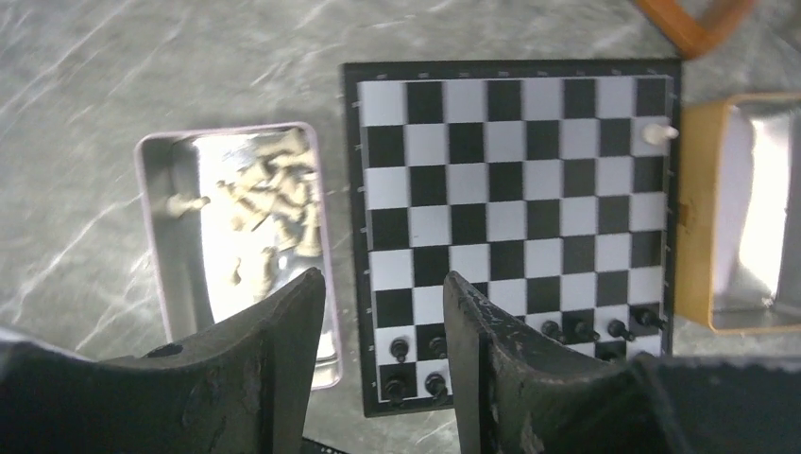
How far must the jaws travel forward to reach the level of the metal tray located at (229, 180)?
14.6 centimeters
Determine the axial distance between the fingertips and the board located at (513, 183).
15.6 centimeters
What lateral offset do the fingertips have to make up to be aligned with the metal tray located at (229, 180)?
left 12.7 centimeters
